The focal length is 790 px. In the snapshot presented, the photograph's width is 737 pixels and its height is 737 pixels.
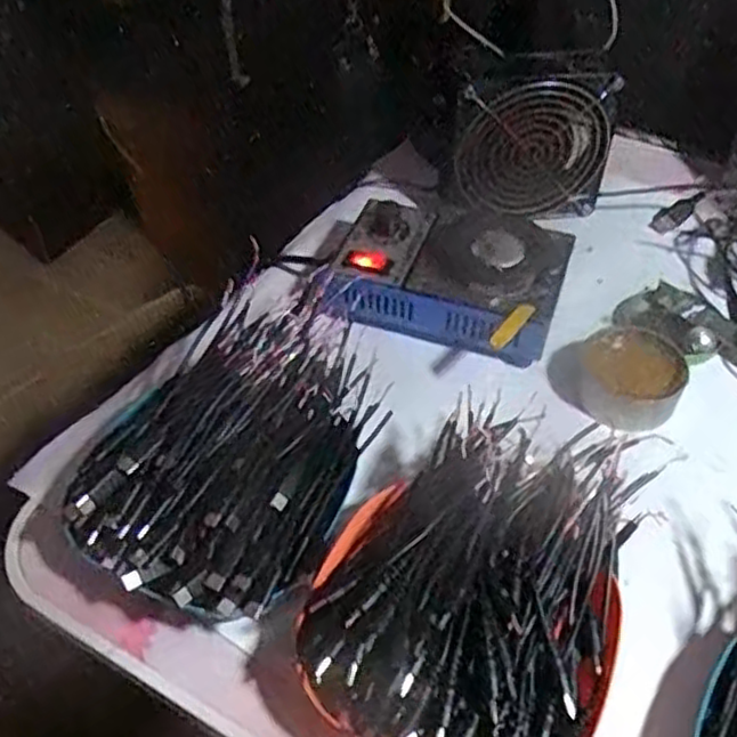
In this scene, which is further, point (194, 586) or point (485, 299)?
point (485, 299)

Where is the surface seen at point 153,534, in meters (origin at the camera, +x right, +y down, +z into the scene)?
(-0.102, 0.078, 0.373)

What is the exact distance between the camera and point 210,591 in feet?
1.196

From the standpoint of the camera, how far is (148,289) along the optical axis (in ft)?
2.688

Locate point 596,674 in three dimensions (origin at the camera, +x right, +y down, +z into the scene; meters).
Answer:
(0.100, 0.135, 0.348)

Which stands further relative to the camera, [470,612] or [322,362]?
[322,362]

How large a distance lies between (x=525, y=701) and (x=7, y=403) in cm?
62.9

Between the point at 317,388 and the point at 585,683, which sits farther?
the point at 317,388

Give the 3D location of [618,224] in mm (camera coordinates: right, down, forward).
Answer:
(194, -112, 613)

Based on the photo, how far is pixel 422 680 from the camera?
32.7 cm

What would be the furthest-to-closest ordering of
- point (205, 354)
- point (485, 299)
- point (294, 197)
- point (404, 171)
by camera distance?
point (294, 197)
point (404, 171)
point (485, 299)
point (205, 354)

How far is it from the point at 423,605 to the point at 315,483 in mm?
96

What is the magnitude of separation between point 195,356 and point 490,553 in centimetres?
20.3

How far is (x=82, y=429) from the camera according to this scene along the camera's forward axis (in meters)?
0.472

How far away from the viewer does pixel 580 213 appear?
616mm

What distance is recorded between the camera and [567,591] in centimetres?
36.1

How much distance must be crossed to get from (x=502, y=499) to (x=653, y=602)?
0.326 feet

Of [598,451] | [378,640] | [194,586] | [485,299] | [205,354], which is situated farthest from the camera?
[485,299]

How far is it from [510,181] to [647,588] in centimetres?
31.2

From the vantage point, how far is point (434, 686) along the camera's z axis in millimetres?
326

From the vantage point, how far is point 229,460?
0.403 meters

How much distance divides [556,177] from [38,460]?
40.9 cm

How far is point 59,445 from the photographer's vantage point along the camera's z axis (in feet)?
1.539
